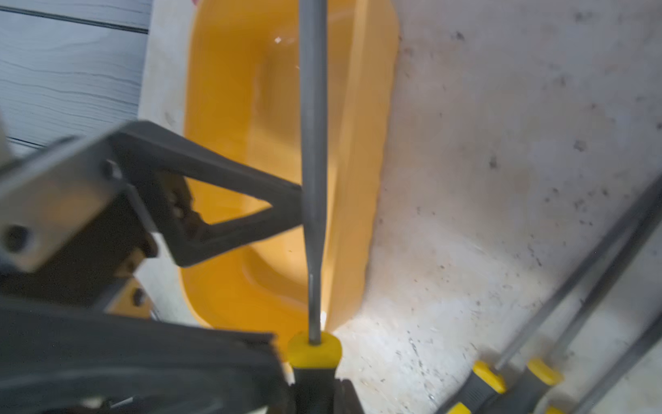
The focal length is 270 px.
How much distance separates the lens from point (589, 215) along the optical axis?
133 millimetres

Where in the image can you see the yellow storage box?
(368, 100)

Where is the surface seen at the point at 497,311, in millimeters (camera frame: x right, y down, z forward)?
(91, 54, 151)

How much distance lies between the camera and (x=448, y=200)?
0.551 feet

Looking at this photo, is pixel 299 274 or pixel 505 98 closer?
pixel 505 98

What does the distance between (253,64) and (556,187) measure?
0.236 meters

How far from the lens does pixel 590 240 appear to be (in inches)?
5.21

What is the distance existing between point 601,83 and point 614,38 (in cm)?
1.7

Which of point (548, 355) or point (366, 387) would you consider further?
point (366, 387)

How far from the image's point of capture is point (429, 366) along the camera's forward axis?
6.70 inches

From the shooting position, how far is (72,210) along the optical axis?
78mm

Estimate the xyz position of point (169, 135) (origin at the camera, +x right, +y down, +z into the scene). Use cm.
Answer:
(-6.4, -2.6, 10.6)

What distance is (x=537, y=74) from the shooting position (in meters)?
0.147

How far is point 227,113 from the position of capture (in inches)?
9.45

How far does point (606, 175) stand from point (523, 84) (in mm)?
55

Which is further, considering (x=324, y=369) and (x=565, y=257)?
(x=565, y=257)

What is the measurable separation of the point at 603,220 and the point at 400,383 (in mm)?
138

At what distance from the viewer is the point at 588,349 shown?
0.428 feet
